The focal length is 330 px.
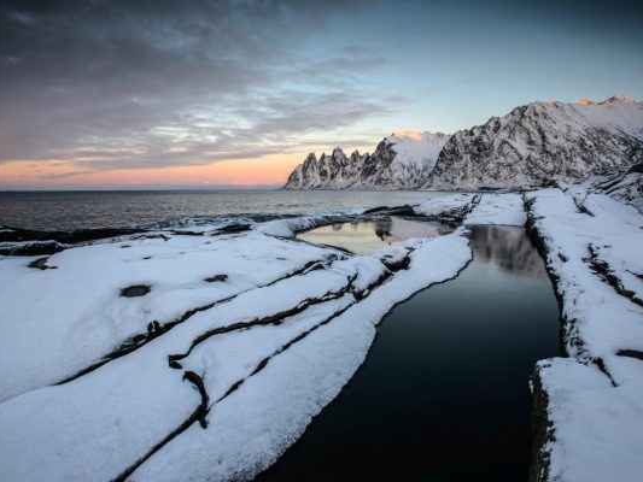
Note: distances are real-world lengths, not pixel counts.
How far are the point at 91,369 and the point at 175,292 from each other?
144 inches

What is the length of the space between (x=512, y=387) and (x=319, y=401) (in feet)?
18.8

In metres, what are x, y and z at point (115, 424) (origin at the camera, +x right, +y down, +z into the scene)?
(-4.40, 3.93, 7.01)

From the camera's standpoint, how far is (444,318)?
14.9 meters

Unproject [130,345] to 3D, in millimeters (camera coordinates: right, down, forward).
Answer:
(-5528, 3029, 9533)

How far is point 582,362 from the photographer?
8598 mm

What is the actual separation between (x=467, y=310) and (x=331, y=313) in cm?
707

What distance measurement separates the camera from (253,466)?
691cm

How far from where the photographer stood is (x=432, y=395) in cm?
938

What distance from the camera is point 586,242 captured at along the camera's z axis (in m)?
22.1

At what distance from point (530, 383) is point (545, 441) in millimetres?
3638

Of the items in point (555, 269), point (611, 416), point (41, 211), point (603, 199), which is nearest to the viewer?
point (611, 416)

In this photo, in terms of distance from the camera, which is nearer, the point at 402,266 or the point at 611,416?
the point at 611,416

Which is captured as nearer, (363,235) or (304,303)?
(304,303)

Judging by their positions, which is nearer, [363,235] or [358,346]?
[358,346]

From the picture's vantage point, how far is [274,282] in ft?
48.8

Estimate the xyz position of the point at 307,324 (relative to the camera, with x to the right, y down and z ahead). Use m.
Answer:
(-0.53, 3.08, 12.10)

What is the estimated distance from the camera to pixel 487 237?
35.7m

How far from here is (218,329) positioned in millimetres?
10420

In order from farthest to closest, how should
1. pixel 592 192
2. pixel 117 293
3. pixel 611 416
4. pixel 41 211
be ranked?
1. pixel 41 211
2. pixel 592 192
3. pixel 117 293
4. pixel 611 416

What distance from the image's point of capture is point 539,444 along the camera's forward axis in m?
6.50

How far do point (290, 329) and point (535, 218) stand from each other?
117 ft

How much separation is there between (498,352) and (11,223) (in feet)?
233
